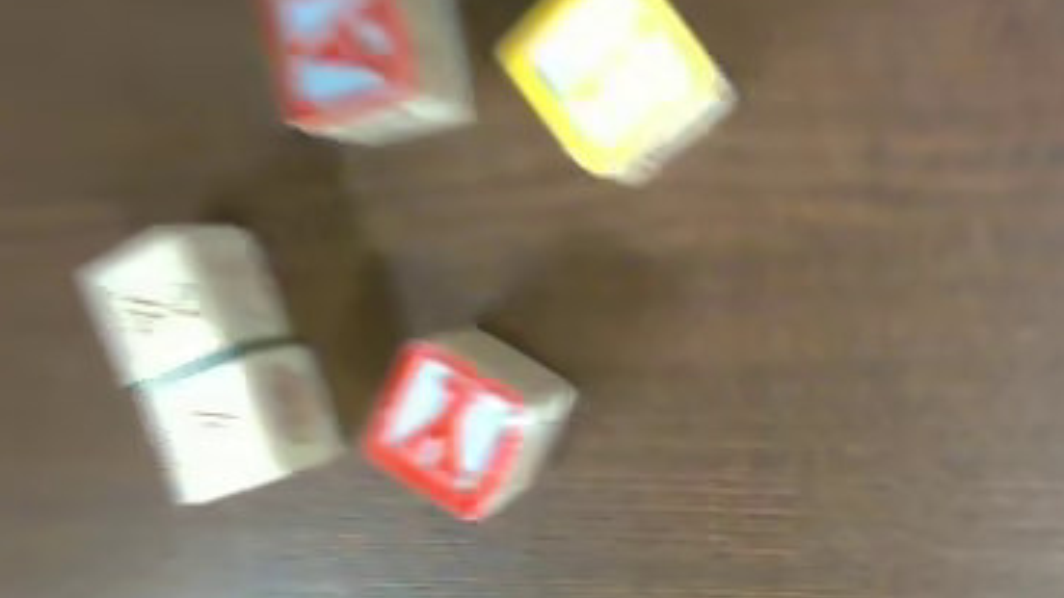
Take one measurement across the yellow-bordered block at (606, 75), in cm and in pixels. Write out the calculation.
Actual size ≈ 3.0 cm
Opposite edges: (547, 121), (680, 18)
Size in pixels = √((680 - 547)² + (121 - 18)²) = 168 px
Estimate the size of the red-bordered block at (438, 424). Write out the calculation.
Actual size ≈ 3.2 cm
Opposite edges: (385, 391), (510, 469)
Size in pixels = √((510 - 385)² + (469 - 391)²) = 147 px
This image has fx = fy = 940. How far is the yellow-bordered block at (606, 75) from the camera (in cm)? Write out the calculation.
Distance from the camera = focal length × actual size / size in pixels = 940 × 3.0 / 168 = 16.8 cm
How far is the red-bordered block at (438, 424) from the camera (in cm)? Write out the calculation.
Distance from the camera = focal length × actual size / size in pixels = 940 × 3.2 / 147 = 20.5 cm
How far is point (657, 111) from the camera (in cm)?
17.4
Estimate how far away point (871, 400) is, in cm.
20.0
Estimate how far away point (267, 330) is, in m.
0.23
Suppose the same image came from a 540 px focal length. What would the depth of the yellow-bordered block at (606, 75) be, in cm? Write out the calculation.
Distance from the camera = focal length × actual size / size in pixels = 540 × 3.0 / 168 = 9.6 cm
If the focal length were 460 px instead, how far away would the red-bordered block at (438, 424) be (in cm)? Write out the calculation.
Distance from the camera = focal length × actual size / size in pixels = 460 × 3.2 / 147 = 10.0 cm
